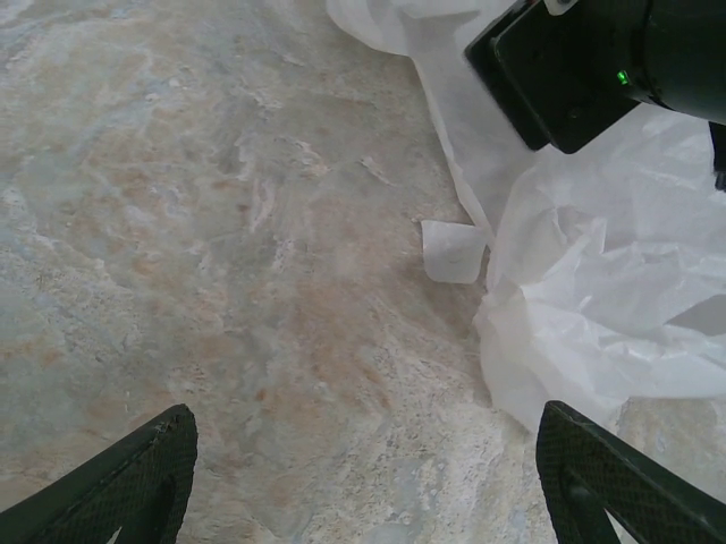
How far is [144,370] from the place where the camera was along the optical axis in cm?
18.0

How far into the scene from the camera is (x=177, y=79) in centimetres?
24.8

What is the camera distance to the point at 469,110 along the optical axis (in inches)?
11.39

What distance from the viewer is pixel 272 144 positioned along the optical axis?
24.6 centimetres

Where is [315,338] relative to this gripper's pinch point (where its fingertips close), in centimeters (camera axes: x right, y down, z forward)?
(-2.2, -0.3, 10.9)

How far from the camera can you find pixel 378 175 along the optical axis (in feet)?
0.840

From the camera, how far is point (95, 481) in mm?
62

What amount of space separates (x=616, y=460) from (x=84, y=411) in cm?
17.9

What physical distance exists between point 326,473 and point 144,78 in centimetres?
22.5

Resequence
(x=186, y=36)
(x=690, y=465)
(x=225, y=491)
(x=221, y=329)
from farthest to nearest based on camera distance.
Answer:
1. (x=186, y=36)
2. (x=690, y=465)
3. (x=221, y=329)
4. (x=225, y=491)

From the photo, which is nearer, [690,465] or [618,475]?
[618,475]

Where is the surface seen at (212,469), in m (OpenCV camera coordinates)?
(-0.058, 0.076, 0.172)

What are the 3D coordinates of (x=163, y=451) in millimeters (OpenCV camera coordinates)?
(-36, 32, 80)

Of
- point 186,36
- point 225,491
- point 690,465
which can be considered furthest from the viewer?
point 186,36

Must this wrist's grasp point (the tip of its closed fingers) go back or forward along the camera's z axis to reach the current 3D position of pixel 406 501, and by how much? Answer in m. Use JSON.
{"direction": "forward", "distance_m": 0.090}

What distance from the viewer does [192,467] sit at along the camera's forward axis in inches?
3.72

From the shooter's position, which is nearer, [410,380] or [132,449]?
[132,449]

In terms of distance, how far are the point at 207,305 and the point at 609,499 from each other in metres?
0.170

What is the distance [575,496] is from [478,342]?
0.145 metres

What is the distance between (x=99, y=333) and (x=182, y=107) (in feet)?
0.427

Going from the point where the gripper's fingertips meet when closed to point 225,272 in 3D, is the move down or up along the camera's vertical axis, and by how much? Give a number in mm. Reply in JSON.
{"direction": "up", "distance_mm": 34}

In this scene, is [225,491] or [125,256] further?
[125,256]

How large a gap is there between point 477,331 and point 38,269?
20.3 cm

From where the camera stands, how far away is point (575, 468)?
79 mm

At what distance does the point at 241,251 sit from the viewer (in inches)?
8.42

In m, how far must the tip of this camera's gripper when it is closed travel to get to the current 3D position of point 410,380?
0.116

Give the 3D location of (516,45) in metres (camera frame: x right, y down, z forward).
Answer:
(0.054, -0.079, 0.152)
